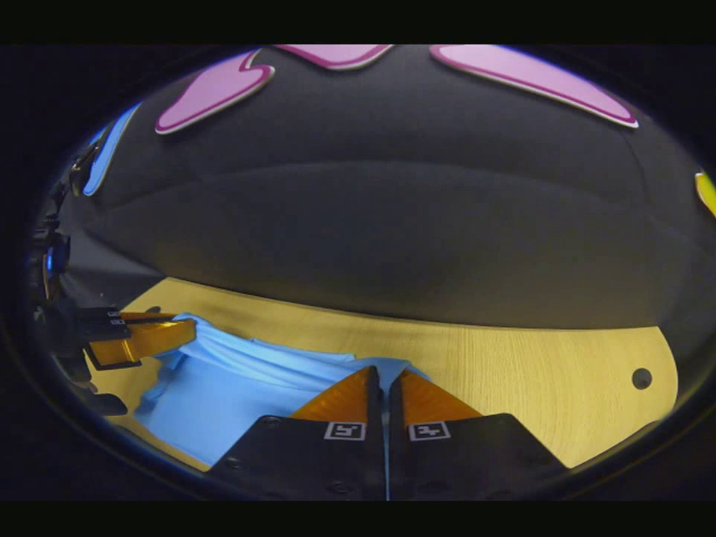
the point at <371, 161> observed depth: 14.3 cm
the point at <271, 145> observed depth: 14.4 cm
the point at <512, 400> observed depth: 16.5 cm
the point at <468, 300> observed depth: 25.3 cm
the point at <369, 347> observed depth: 28.3 cm
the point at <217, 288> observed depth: 43.3 cm
